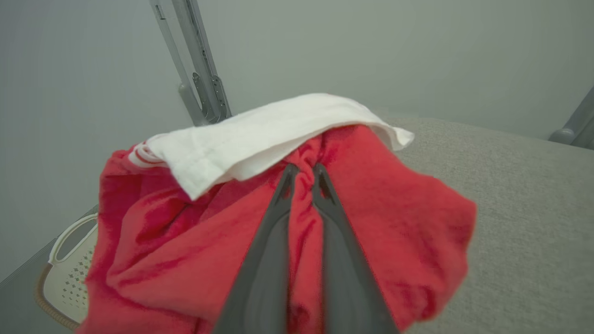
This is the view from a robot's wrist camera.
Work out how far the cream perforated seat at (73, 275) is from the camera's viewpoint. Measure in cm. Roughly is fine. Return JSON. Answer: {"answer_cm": 46}
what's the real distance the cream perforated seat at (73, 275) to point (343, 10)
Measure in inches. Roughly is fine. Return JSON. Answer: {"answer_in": 32}
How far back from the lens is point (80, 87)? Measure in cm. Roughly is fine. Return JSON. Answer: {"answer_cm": 49}
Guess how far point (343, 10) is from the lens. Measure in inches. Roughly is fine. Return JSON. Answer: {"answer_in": 20}
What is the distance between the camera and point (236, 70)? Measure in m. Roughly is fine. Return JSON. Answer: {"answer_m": 0.75}
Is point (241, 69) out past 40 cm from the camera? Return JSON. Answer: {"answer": true}
